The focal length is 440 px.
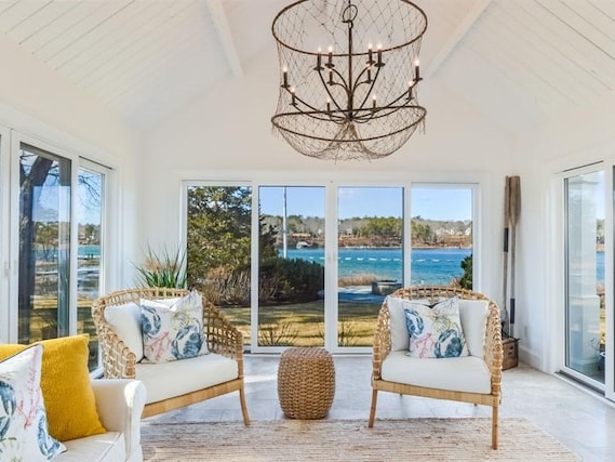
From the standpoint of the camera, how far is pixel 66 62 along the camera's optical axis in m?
2.95

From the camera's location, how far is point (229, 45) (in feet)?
12.7

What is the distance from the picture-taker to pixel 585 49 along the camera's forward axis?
3.15 metres

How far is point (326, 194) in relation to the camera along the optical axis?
185 inches

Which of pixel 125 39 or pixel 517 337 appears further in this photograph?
pixel 517 337

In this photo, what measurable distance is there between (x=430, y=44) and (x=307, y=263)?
8.39 feet

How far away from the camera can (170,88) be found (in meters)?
4.15

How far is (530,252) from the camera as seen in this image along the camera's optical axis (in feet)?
14.6

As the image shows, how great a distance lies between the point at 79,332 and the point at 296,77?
3.24 m

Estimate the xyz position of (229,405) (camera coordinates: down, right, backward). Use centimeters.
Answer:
(132, -59, -330)

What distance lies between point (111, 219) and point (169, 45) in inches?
66.5

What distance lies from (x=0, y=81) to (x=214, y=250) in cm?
261

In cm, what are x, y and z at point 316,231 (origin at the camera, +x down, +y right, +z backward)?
(0, 9, -473)

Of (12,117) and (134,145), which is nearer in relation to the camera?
(12,117)

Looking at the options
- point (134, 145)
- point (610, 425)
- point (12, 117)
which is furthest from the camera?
point (134, 145)

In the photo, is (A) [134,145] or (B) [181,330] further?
(A) [134,145]

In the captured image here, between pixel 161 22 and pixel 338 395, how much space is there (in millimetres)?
3160

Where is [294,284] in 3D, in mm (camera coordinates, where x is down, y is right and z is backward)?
(575, -143, -4717)

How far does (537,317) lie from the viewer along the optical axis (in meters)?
4.32

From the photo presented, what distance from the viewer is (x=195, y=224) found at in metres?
4.72

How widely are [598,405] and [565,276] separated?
1192mm

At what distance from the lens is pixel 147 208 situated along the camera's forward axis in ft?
15.1

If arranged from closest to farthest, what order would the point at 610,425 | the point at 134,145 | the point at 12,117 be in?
the point at 12,117 → the point at 610,425 → the point at 134,145
